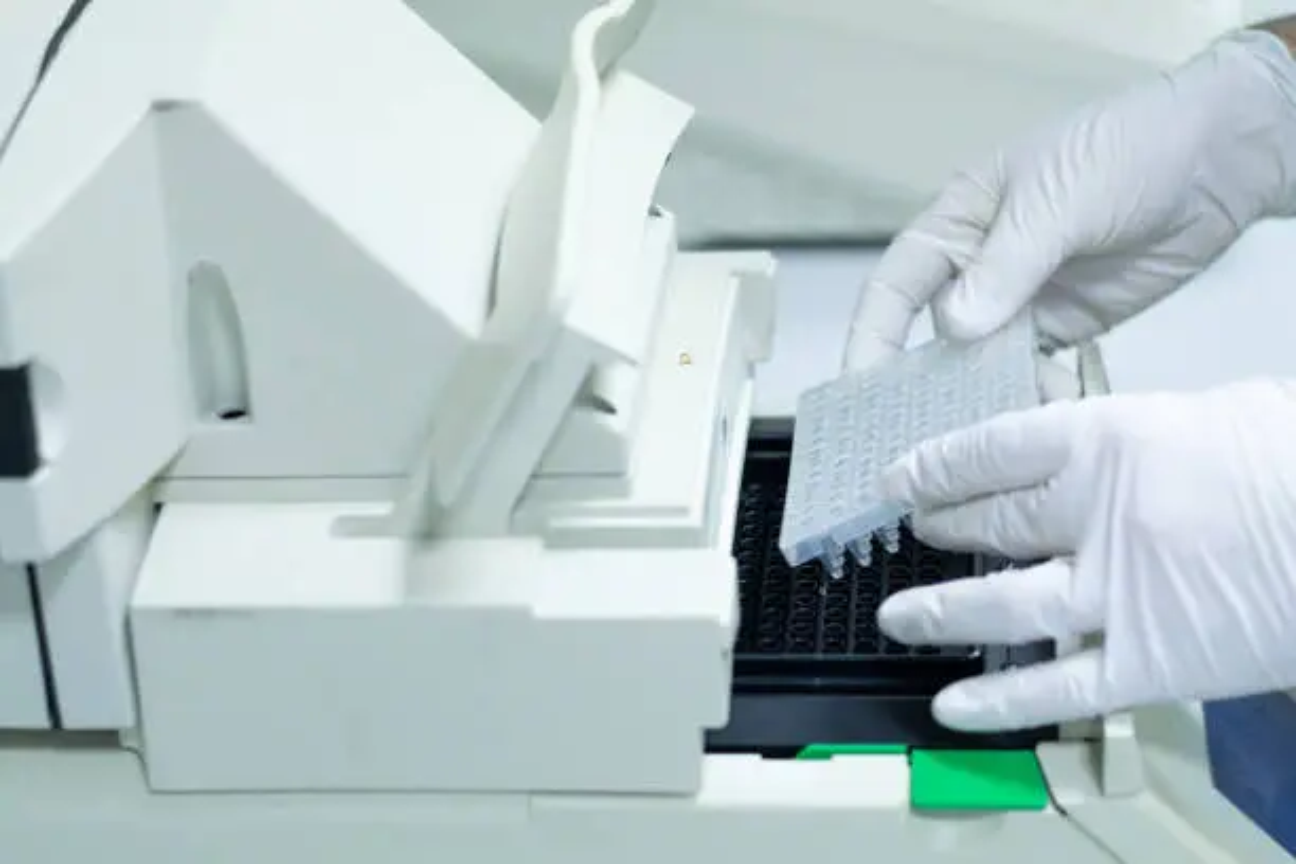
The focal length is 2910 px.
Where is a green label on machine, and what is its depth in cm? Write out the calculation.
Position in the image: (977, 780)
Edges: (909, 778), (1047, 786)
Apparent size = sqrt((1047 - 909)**2 + (786 - 778)**2) = 138 px
Actual size ~ 4.8 cm
Distance = focal length * actual size / apparent size = 2910 * 4.8 / 138 = 101.2 cm
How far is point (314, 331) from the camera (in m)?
0.981
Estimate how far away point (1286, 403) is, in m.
1.020
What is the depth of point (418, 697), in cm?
100.1
